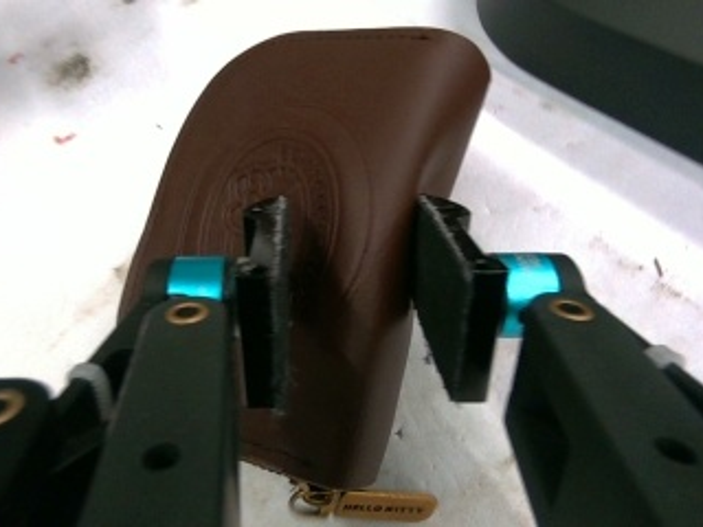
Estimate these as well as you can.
Question: Is the spot at pixel <260, 352> less than 20 cm from the camera?
Answer: yes

Question: I'm trying to figure out how much farther back the spot at pixel <657, 266> is than the spot at pixel <258, 216>. Any idea?
Answer: By about 3.8 cm.

Question: The spot at pixel <308, 40> — depth?
Answer: Depth: 12.8 cm.

Question: Is the spot at pixel <319, 497> farther from the camera than the spot at pixel <638, 468>?
Answer: yes

Question: The spot at pixel <438, 84> closer than 8 cm to the lens?
Answer: no

Question: The spot at pixel <319, 497> is how far from the spot at pixel <438, 84>?
Answer: Approximately 10.2 cm.

